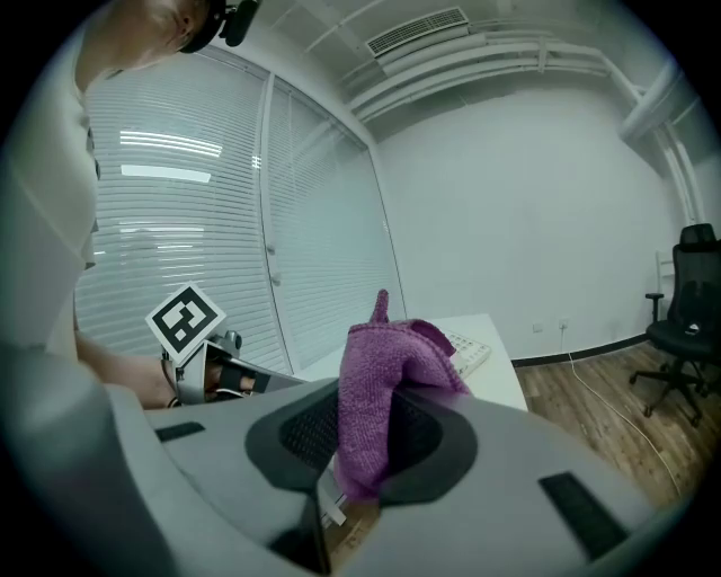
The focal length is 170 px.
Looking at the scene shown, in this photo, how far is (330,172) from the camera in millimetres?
910

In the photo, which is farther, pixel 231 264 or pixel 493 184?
pixel 493 184

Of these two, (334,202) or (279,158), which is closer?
(279,158)

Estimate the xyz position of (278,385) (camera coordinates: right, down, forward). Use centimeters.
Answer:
(-8.2, 9.4, 14.4)

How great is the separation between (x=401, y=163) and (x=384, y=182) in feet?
0.820

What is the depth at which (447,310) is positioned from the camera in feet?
4.463

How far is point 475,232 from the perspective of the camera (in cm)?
120.1

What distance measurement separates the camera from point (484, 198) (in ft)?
3.699

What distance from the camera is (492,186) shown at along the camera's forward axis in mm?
1077

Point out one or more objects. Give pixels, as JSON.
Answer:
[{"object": "cloth", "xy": [383, 383]}]

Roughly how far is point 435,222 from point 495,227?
1.636 ft

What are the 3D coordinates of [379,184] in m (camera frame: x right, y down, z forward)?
(0.152, -0.983, 1.433)

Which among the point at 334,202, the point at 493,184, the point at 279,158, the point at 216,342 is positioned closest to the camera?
the point at 216,342

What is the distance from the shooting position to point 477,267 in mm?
1234

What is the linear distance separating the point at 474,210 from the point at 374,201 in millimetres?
842

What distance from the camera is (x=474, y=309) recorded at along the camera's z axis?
128.1 cm

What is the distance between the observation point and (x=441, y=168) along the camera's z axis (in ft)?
4.109

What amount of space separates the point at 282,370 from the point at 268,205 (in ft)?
1.947
